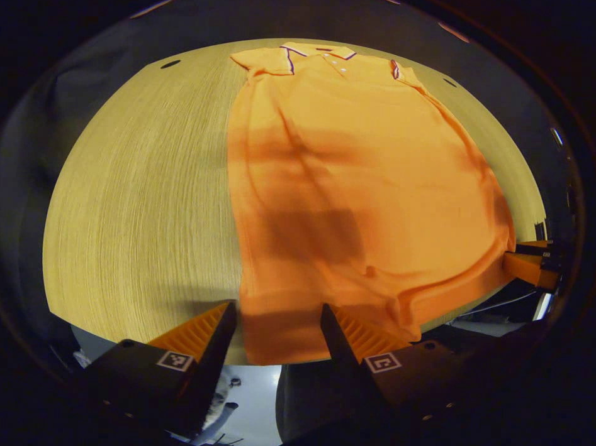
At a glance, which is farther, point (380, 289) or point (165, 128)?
point (165, 128)

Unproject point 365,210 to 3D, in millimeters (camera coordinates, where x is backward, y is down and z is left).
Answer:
(-167, -13, -59)

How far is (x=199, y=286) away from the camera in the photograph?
0.139 meters

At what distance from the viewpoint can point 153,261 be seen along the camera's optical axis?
0.458ft

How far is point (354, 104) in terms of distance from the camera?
21.8 cm

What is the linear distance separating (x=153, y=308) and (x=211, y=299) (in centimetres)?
6.0

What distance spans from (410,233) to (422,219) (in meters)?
0.024

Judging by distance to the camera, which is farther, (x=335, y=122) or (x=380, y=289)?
(x=335, y=122)

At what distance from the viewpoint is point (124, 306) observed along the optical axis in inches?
4.77

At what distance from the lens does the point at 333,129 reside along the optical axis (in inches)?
7.72

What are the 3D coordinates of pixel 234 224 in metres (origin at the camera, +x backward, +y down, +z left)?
(-0.157, 0.001, 0.051)

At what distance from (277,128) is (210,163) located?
3.21 inches

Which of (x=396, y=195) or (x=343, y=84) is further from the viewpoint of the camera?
(x=343, y=84)

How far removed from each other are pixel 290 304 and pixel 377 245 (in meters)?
0.088

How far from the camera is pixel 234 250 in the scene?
0.494ft

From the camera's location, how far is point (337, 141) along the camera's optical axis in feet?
0.626

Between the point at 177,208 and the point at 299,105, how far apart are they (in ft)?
0.637

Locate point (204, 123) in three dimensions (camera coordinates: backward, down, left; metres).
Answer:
(-0.193, -0.136, 0.107)

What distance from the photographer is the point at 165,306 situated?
0.129 meters

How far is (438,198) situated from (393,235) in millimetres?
85

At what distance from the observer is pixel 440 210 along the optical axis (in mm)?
175

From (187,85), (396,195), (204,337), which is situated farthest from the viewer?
(187,85)

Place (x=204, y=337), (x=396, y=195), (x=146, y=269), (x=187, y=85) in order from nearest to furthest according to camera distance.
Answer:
1. (x=204, y=337)
2. (x=146, y=269)
3. (x=396, y=195)
4. (x=187, y=85)
